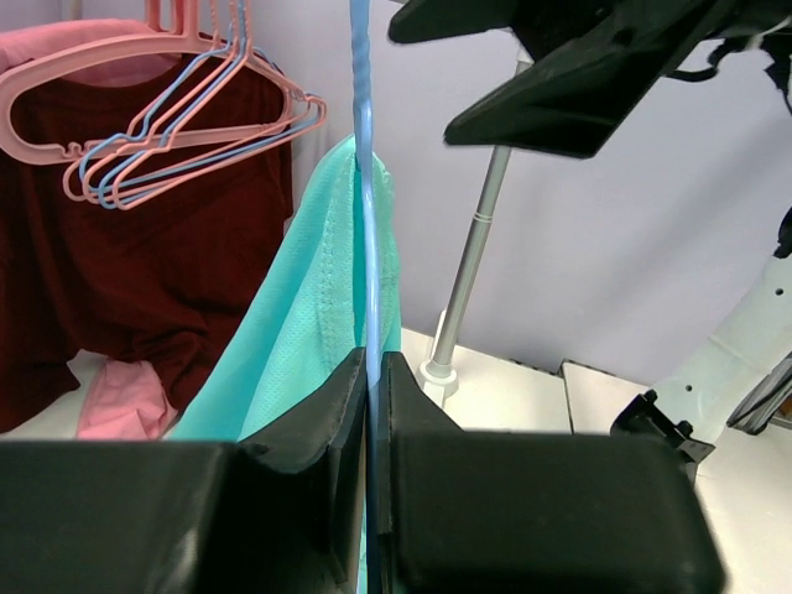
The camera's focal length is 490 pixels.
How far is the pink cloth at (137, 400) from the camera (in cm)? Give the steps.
Physical size ≈ 8.9 cm
Edge pixels: (86, 399), (167, 401)
Size in pixels = sqrt((167 - 86)^2 + (401 - 399)^2) = 81 px
Distance = focal length * physical size / size in pixels = 490 * 8.9 / 81 = 53.8 cm
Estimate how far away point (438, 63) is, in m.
0.675
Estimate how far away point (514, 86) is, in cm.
20.8
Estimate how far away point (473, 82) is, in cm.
67.7
